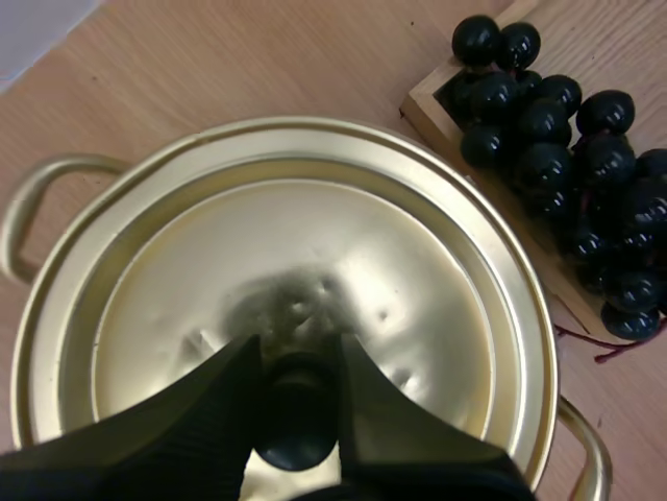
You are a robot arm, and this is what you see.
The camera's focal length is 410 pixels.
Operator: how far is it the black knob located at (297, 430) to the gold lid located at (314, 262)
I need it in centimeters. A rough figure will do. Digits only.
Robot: 6
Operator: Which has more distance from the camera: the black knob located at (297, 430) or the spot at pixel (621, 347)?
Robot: spot at pixel (621, 347)
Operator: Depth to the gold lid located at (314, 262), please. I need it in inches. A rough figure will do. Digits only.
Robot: 6
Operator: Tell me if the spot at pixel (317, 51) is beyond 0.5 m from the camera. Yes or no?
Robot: No
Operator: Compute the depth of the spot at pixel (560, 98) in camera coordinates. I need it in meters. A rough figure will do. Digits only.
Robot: 0.17
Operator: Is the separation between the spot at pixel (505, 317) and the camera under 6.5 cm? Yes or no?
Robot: No
